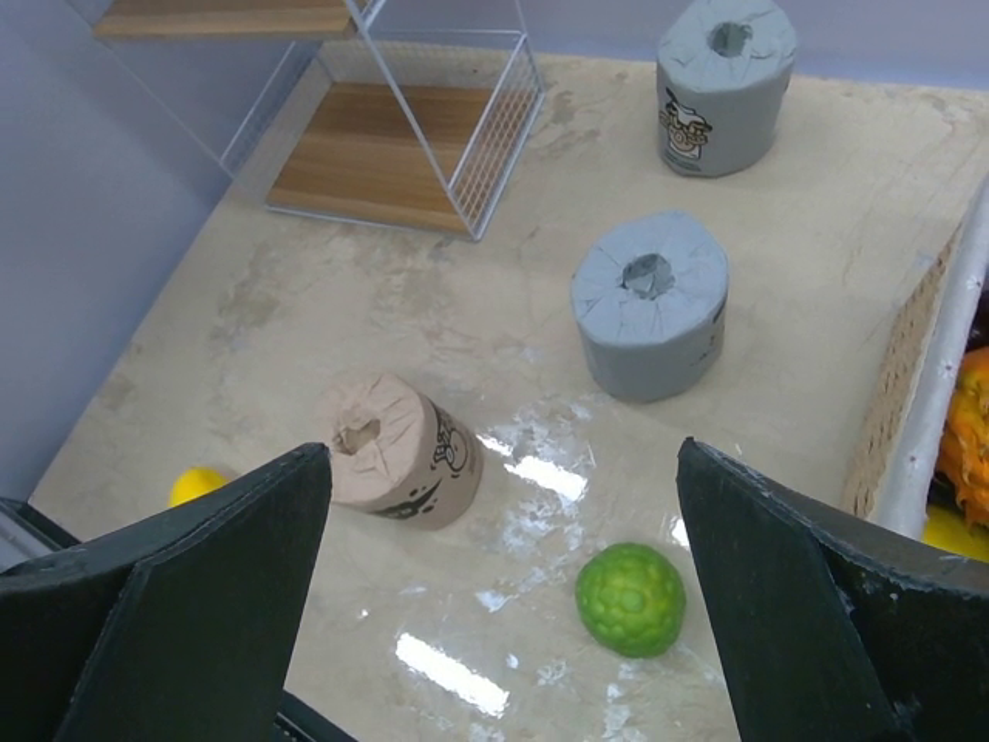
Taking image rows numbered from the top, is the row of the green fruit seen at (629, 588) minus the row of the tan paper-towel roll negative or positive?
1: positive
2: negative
1
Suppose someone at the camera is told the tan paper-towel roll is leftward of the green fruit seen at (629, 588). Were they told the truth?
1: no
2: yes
2
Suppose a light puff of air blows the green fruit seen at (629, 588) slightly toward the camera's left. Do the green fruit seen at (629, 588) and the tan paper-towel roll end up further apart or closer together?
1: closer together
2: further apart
1
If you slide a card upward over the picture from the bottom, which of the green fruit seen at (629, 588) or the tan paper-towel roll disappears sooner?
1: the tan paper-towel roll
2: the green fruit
2
